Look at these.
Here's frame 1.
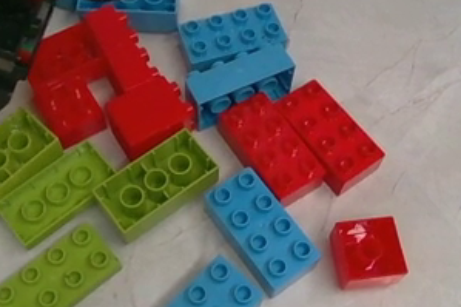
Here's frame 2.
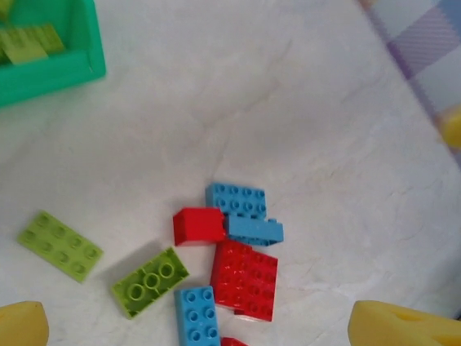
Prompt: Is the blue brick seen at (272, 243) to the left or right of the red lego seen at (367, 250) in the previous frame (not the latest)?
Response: Left.

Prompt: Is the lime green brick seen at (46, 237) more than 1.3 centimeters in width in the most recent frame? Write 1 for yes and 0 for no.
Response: 1

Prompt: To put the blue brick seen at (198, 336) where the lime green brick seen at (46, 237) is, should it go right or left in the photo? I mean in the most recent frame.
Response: Left.

